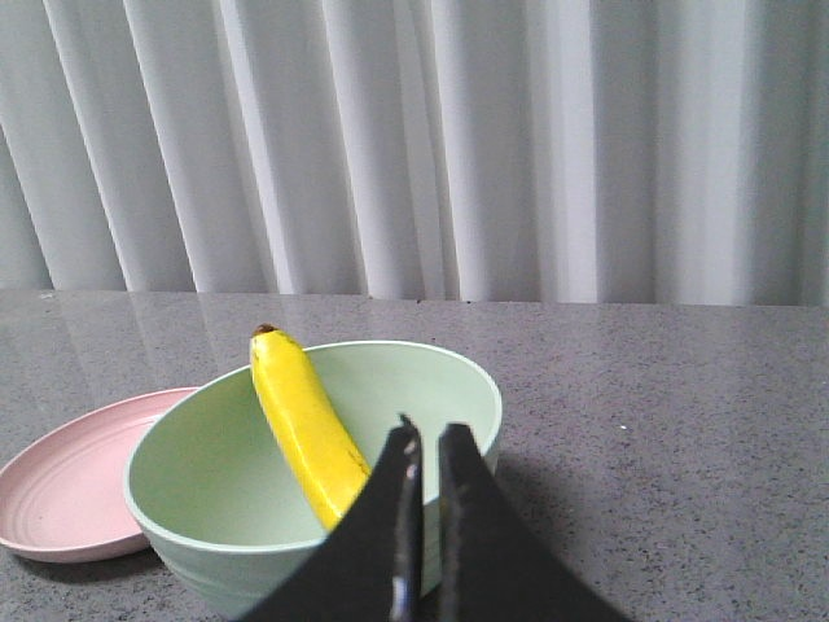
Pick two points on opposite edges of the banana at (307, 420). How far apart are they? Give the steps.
Physical size ≈ 3.8 cm
Edges: (275, 438), (332, 407)
Size in the image = √((332 - 275)² + (438 - 407)²) = 65 px
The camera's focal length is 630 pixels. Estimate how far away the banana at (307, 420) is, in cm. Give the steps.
Distance from the camera = focal length · physical size / size in the image = 630 · 3.8 / 65 = 36.8 cm
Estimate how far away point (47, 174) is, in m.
0.933
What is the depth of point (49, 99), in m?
0.887
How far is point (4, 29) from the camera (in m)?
0.861
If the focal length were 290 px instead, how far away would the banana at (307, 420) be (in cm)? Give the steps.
Distance from the camera = focal length · physical size / size in the image = 290 · 3.8 / 65 = 17.0 cm
